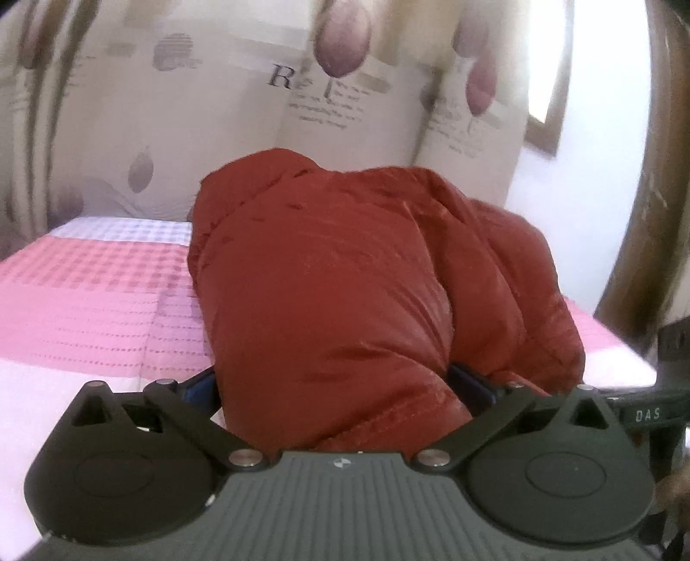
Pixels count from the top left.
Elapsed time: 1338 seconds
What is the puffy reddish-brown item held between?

The black gripper's two fingers

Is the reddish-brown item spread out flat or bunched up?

It is bunched up.

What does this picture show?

A black gripper holds a bunched, puffy reddish-brown item in front of a pink and white checked surface, with printed curtains behind.

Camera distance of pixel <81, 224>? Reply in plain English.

From the viewpoint of this photo, pixel <81, 224> is 15.6 in away.

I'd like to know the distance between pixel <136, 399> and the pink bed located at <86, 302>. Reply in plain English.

The straight-line distance between pixel <136, 399> and the pink bed located at <86, 302> is 10.5 in.

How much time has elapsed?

1338 seconds

